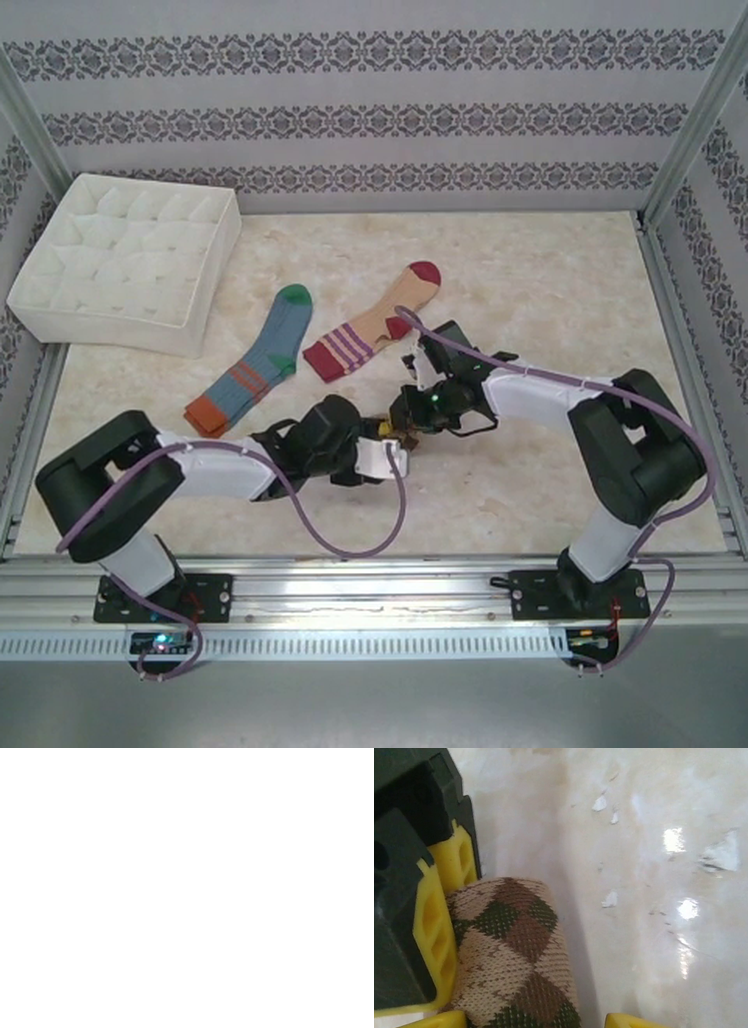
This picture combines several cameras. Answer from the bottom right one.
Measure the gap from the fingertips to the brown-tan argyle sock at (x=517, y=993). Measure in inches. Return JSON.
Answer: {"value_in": 0.6}
